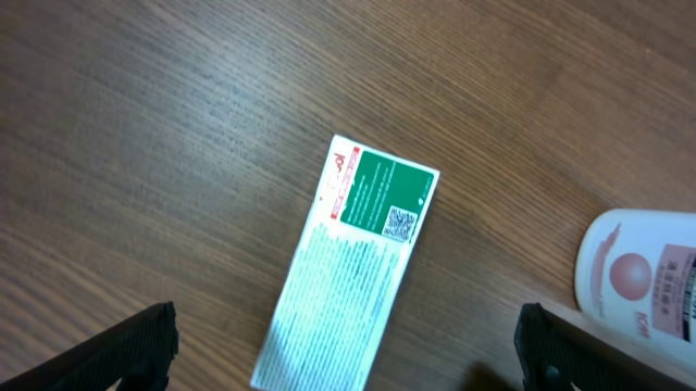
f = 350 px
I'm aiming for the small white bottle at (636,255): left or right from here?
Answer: right
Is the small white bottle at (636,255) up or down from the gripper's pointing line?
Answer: down
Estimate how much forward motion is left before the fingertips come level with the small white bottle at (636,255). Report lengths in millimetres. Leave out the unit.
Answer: 58
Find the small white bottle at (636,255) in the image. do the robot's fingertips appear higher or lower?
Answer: lower
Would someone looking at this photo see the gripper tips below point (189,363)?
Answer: no
